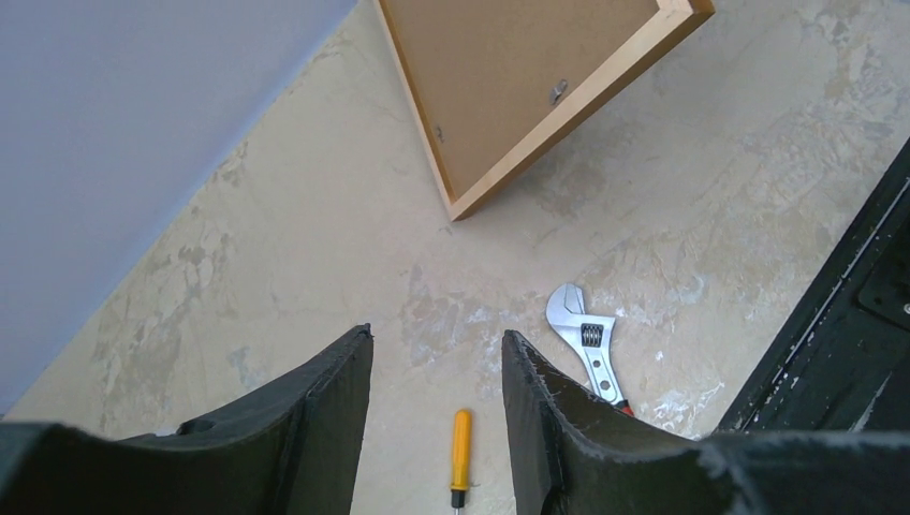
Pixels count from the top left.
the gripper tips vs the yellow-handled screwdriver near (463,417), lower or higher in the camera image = higher
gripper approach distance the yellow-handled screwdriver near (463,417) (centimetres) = 10.7
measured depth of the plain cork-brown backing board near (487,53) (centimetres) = 42.8
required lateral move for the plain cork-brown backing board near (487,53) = right
